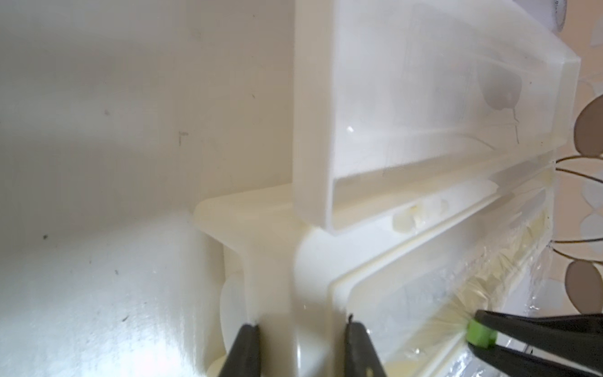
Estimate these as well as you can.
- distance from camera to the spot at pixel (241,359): 70 millimeters
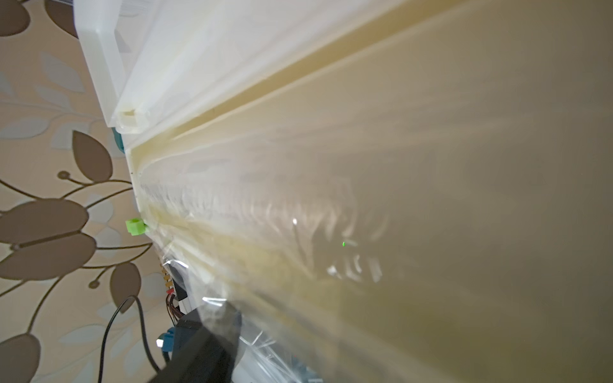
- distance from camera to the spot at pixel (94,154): 510 millimeters
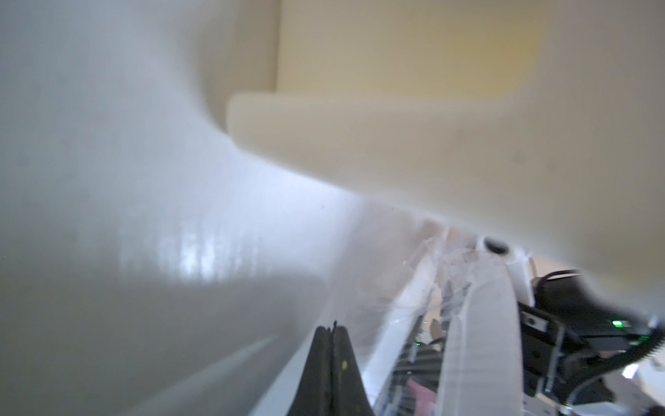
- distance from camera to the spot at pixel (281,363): 102 millimeters
